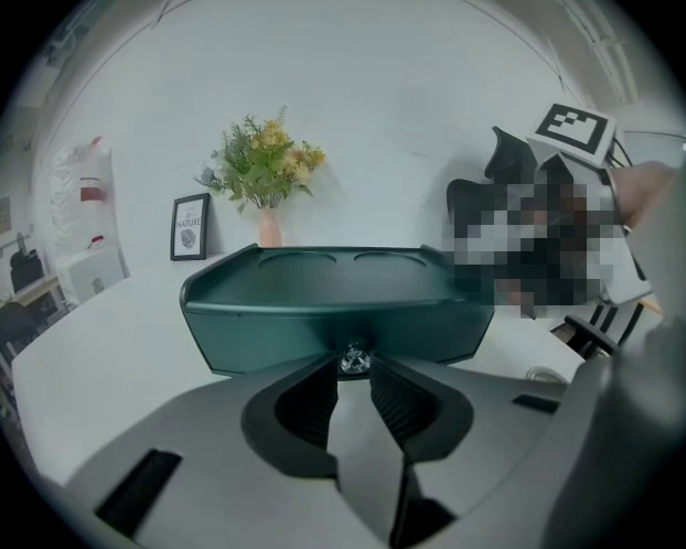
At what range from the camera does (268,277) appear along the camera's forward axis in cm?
13.9

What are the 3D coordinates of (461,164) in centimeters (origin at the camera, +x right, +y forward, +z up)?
(39.3, 41.8, 36.5)

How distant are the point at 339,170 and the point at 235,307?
0.448 meters

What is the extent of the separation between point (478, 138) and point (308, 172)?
2.004 ft

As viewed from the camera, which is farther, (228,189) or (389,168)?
(389,168)

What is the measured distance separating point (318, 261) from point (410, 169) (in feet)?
1.490

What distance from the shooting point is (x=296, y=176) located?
12.80 inches

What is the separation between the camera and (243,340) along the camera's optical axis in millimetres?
113

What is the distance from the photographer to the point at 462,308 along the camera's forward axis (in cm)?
11.7

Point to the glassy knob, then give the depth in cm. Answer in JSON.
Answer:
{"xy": [353, 358], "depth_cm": 10.8}

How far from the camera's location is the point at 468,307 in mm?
117

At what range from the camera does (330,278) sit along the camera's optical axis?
14.1 cm

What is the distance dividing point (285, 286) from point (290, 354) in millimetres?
53

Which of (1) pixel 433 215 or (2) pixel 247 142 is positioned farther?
(1) pixel 433 215

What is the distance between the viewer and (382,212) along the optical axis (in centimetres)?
46.9

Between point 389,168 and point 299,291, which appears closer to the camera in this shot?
point 299,291

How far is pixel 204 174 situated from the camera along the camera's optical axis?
0.305 metres

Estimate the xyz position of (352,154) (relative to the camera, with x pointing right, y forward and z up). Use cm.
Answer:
(2.5, 40.5, 33.6)
